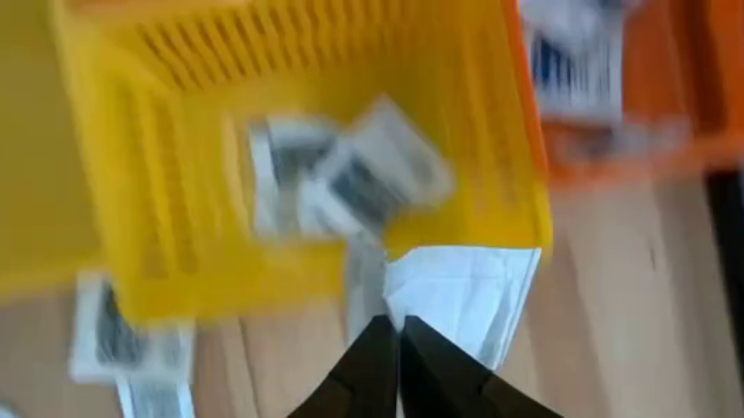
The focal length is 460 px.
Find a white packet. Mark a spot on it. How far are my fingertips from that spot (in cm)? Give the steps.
Where the fingertips would meet: at (402, 332), depth ≈ 10.9 cm
White packet: at (128, 352), depth ≈ 21.2 cm
Forward = object depth - fingertip depth = 21.2 - 10.9 = 10.3 cm
Right of the fingertips ≈ -11.7 cm
Down from the fingertips ≈ 2.7 cm
Total distance = sqrt(forward^2 + right^2 + down^2) = sqrt(10.3^2 + (-11.7)^2 + 2.7^2) = 15.8 cm
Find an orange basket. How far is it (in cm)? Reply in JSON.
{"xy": [712, 50], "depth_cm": 19.6}
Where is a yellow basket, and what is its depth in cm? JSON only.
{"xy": [184, 68], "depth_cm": 19.4}
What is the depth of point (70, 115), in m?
0.21
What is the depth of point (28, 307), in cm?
21.3
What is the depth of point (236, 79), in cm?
20.9
